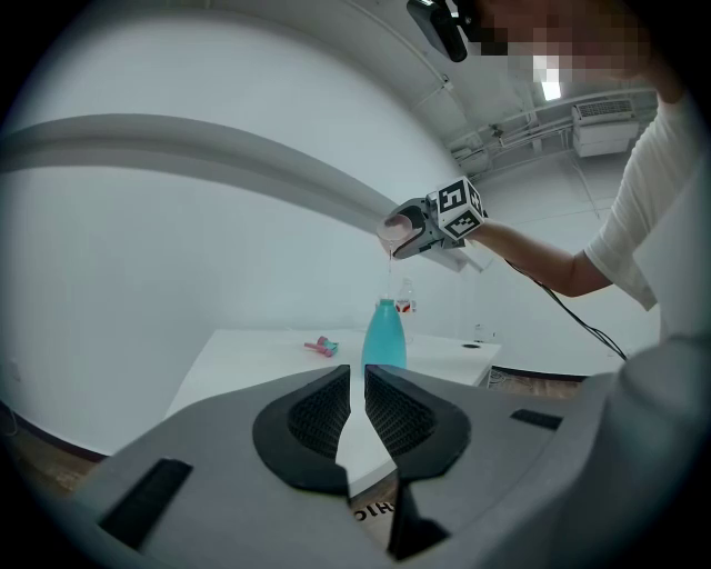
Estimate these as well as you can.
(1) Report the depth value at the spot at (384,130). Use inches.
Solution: 36.1in from the camera.
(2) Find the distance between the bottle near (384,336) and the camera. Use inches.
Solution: The camera is 9.7in from the bottle near (384,336).
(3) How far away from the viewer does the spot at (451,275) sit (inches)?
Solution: Close to 63.7in.
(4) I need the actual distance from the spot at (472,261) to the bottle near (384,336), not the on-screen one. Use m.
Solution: I get 2.004m.
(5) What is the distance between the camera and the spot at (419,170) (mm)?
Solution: 1119mm.
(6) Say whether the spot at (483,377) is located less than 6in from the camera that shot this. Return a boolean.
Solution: False
